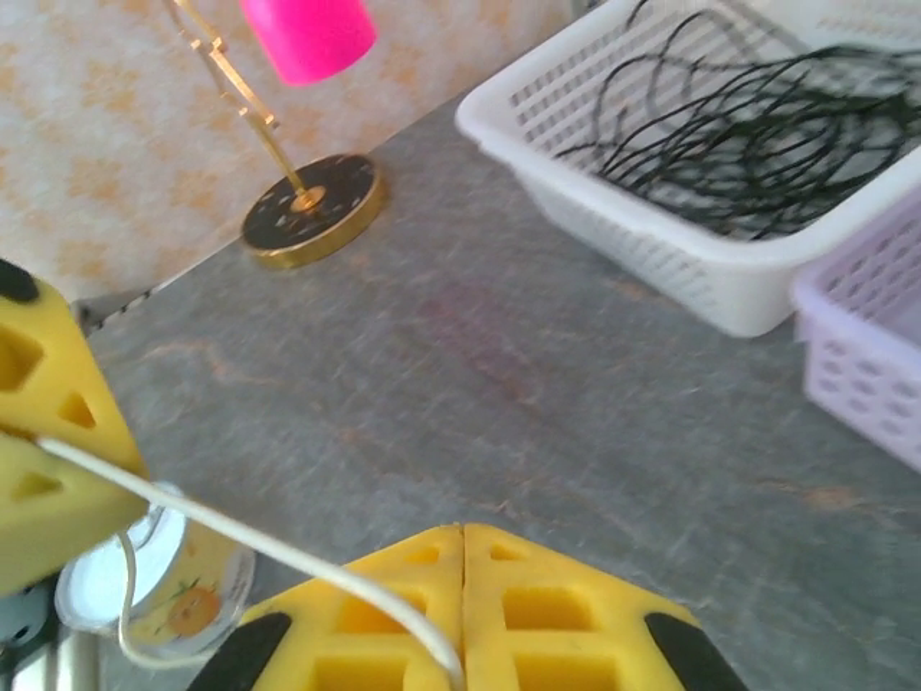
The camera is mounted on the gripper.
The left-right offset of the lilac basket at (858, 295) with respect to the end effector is 7in to the right.
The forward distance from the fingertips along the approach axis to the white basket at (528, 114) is 14in.
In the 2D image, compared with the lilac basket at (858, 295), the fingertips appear lower.
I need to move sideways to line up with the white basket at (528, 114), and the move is 2in to the right.
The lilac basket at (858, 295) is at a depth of 10in.
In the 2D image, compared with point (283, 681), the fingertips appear higher.
